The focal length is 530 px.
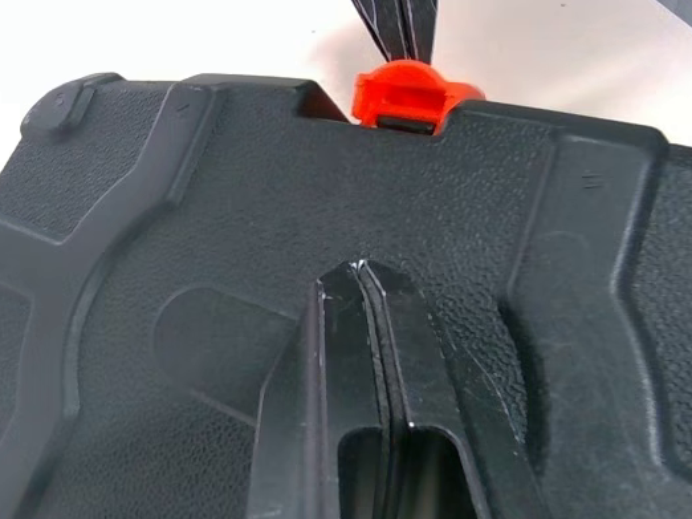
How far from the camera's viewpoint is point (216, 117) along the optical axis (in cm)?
13.2

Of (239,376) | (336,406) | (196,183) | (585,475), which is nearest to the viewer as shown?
(336,406)

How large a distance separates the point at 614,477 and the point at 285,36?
0.571 feet

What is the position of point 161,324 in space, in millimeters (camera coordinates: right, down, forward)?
(-41, 15, 114)

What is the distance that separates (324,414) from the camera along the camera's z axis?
6.0 centimetres

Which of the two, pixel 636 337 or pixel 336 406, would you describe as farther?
pixel 636 337

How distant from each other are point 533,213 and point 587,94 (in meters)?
0.08

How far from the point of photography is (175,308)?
0.12m

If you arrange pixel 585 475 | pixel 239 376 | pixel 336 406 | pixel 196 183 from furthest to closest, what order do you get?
pixel 196 183, pixel 239 376, pixel 585 475, pixel 336 406

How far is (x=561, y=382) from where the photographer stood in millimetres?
90

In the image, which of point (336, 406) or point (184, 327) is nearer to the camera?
point (336, 406)

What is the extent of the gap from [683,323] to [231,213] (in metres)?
0.09

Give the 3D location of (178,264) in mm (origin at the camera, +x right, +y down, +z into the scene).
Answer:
(-39, 1, 119)

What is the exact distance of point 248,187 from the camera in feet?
0.40

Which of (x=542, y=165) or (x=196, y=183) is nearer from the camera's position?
(x=542, y=165)

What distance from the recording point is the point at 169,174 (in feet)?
0.43

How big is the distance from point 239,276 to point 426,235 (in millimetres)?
41

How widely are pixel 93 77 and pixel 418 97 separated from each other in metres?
0.10

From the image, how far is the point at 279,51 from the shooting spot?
0.19 metres

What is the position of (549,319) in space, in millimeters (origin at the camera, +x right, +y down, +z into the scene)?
(35, 10, 91)

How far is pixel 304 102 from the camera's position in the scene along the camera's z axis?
126mm

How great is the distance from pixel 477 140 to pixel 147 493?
9.7cm

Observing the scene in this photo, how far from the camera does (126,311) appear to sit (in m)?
0.12
